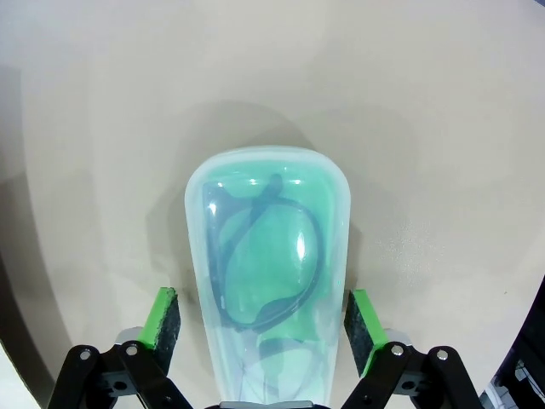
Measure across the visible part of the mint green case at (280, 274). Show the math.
Physical size ≈ 6.1 cm
Edges: (195, 272), (345, 276)
Size in the image = sqrt((345 - 195)^2 + (276 - 272)^2) = 150 px
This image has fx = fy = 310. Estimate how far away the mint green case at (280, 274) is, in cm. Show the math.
Depth = focal length * physical size / size in the image = 310 * 6.1 / 150 = 12.6 cm
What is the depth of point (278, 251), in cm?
11.6
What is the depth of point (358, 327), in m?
0.119
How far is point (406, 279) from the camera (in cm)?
15.2
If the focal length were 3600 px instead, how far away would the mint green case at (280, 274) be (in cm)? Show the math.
Depth = focal length * physical size / size in the image = 3600 * 6.1 / 150 = 146.4 cm
